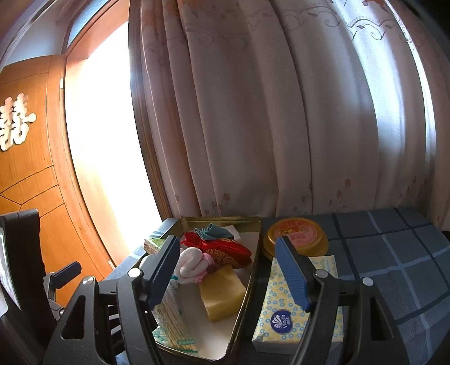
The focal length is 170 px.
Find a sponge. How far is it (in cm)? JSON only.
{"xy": [222, 292], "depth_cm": 19.1}
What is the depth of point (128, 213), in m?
1.061
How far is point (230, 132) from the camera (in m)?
0.356
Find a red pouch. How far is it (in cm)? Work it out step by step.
Position in the image: (225, 251)
Edge pixels: (214, 261), (218, 238)
Size in pixels = sqrt((218 - 214)**2 + (261 - 238)**2) = 23 px
Actual size ~ 3.4 cm
Depth = focal length * actual size / size in pixels = 170 * 3.4 / 23 = 25.1 cm
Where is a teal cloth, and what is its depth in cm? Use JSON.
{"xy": [213, 232], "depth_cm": 26.2}
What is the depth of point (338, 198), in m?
0.365
